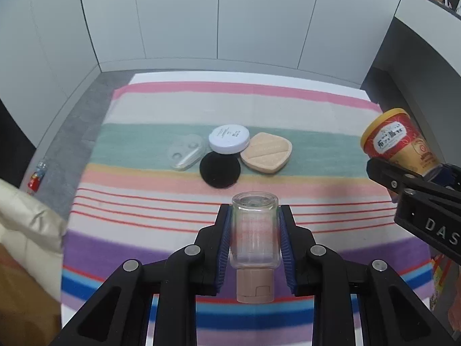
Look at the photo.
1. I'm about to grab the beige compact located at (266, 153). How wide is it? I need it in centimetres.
5.8 cm.
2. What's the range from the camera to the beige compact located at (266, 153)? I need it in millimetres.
271 mm.
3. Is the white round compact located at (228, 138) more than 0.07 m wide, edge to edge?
No.
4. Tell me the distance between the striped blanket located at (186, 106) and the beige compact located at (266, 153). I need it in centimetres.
16.4 cm.
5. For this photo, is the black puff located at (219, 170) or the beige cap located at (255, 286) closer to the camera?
The beige cap.
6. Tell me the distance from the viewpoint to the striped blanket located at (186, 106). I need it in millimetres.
331 mm.
